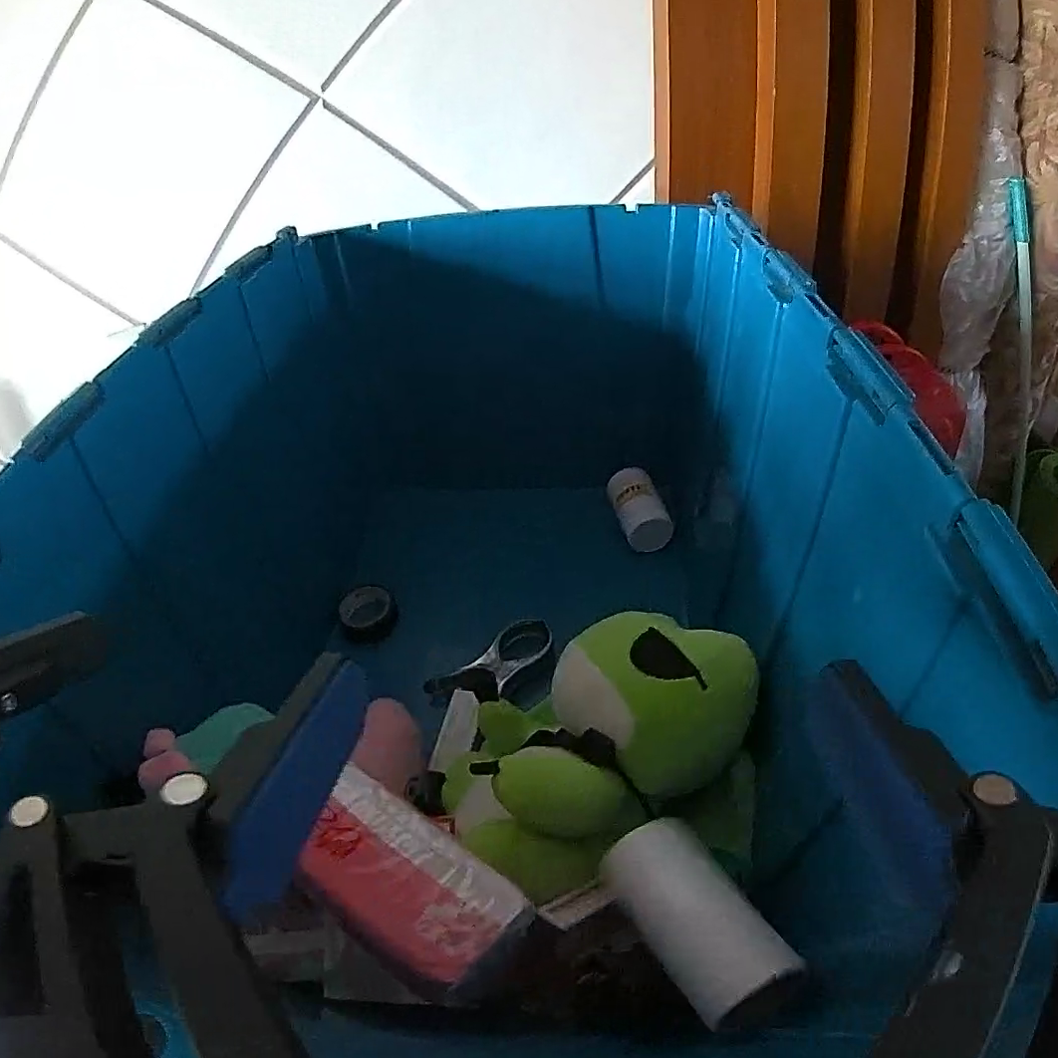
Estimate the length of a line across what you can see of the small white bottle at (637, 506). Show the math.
Real size ≈ 8.9 cm
Edges: (619, 470), (659, 550)
Apparent size = √((659 − 619)² + (550 − 470)²) = 89 px
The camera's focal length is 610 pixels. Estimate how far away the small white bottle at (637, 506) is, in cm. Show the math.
Distance = focal length × real size / apparent size = 610 × 8.9 / 89 = 61.0 cm
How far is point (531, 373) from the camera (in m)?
0.58
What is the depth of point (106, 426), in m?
0.26
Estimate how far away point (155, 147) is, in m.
0.58
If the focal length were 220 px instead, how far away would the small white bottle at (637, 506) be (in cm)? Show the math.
Distance = focal length × real size / apparent size = 220 × 8.9 / 89 = 22.0 cm
